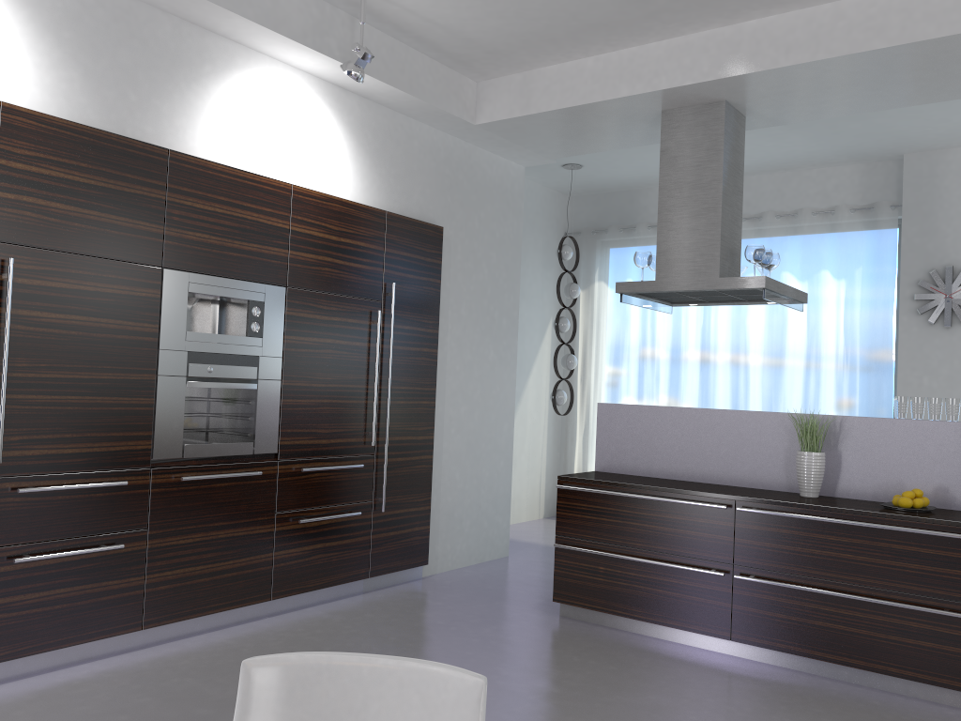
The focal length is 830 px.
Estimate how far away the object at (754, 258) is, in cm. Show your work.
Opposite edges: (754, 245), (752, 275)
True span ≈ 18.9 cm
Span in the image = √((754 - 752)² + (275 - 245)²) = 30 px
Distance = focal length · true span / span in the image = 830 · 18.9 / 30 = 522.9 cm
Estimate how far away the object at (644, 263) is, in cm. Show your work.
Opposite edges: (643, 251), (643, 280)
True span ≈ 19.7 cm
Span in the image = 280 - 251 = 29 px
Distance = focal length · true span / span in the image = 830 · 19.7 / 29 = 563.8 cm
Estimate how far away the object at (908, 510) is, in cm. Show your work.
Opposite edges: (882, 506), (933, 511)
True span ≈ 25.5 cm
Span in the image = √((933 - 882)² + (511 - 506)²) = 51 px
Distance = focal length · true span / span in the image = 830 · 25.5 / 51 = 415.0 cm
